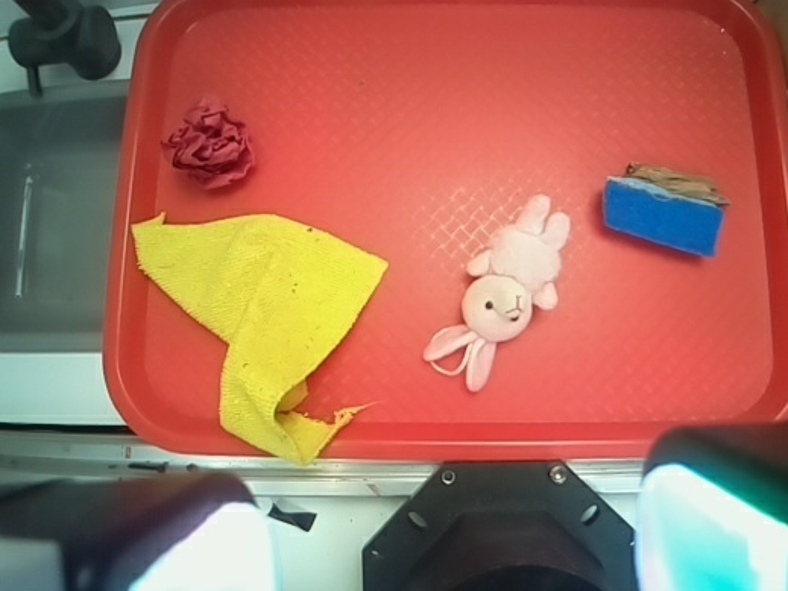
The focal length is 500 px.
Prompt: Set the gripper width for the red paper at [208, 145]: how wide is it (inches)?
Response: 1.9

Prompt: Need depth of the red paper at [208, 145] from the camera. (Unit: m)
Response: 0.280

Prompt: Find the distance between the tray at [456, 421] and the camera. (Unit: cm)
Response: 28.1

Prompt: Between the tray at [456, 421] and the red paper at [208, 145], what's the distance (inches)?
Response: 8.3

